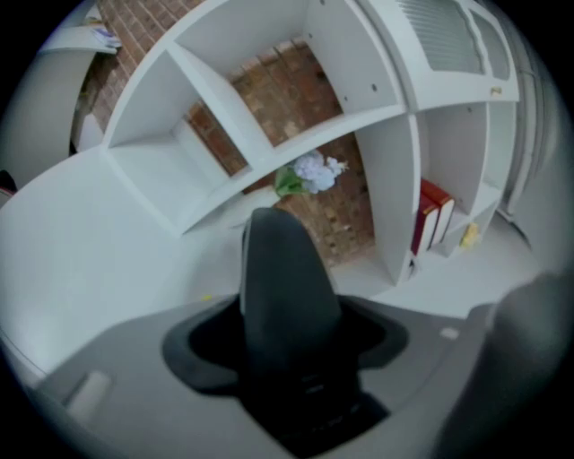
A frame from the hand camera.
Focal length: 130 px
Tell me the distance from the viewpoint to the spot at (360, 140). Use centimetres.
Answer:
Approximately 33.7 cm.
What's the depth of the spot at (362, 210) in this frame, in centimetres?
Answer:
Its depth is about 59.5 cm.
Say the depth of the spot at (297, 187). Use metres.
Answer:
Roughly 0.327 m from the viewpoint.
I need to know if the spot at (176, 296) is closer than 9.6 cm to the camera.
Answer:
nope
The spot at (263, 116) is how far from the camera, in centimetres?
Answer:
36.1 cm from the camera.
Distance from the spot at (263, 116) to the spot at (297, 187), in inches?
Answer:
11.2 in
